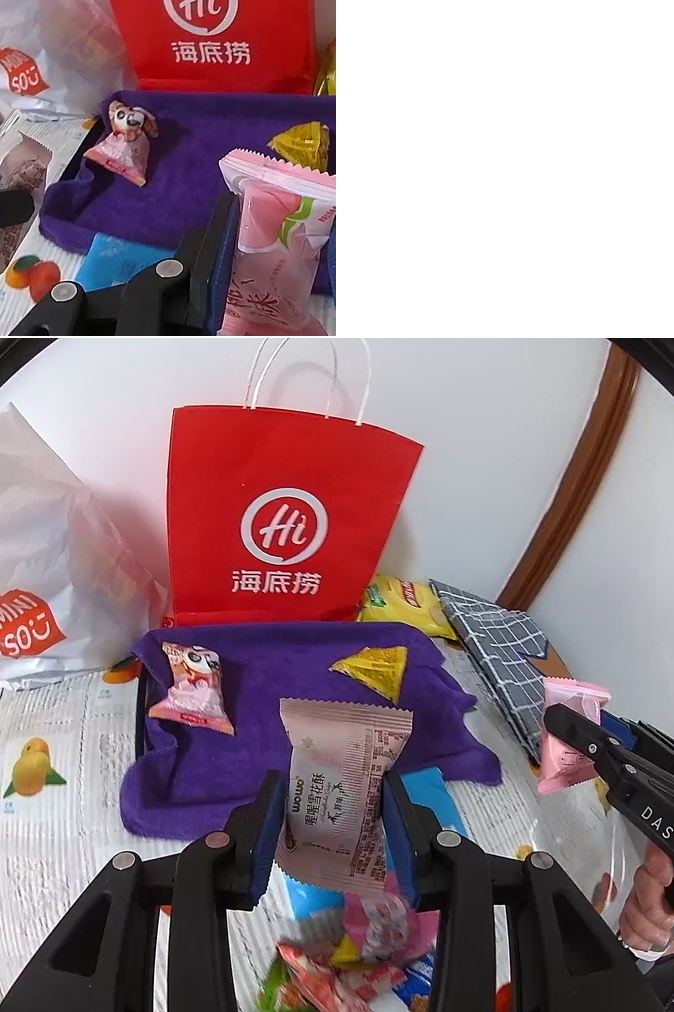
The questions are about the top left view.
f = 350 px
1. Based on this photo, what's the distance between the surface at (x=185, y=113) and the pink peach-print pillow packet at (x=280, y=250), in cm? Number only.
34.2
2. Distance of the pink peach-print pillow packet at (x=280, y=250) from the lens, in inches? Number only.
4.1
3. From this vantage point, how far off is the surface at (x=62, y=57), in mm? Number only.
423
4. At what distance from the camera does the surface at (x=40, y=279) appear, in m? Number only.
0.350
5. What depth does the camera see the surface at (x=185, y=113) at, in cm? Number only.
43.3
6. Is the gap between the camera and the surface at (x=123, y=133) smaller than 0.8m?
Yes
